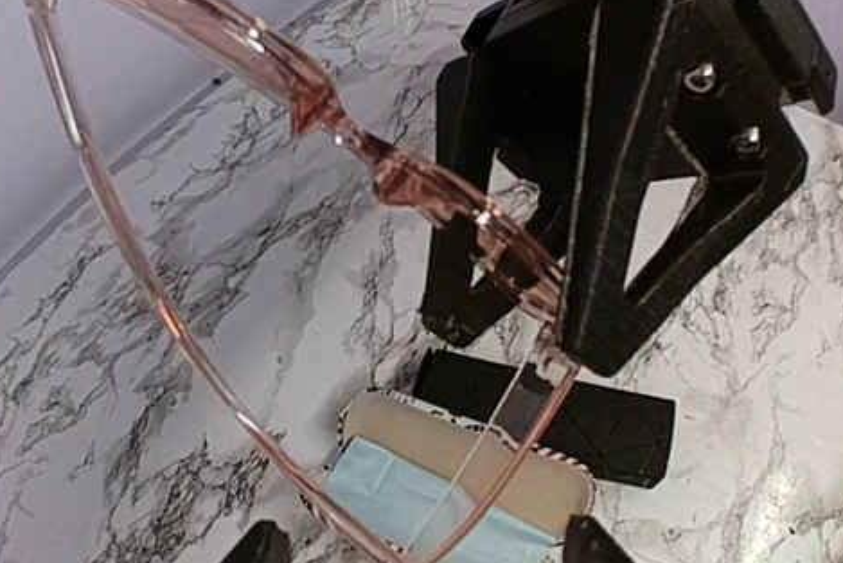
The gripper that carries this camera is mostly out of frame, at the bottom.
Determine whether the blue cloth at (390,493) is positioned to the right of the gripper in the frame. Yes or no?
No.
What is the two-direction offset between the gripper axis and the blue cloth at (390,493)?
The gripper should go 19 millimetres to the left and 201 millimetres down.
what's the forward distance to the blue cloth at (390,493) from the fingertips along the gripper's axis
Estimated 186 millimetres.
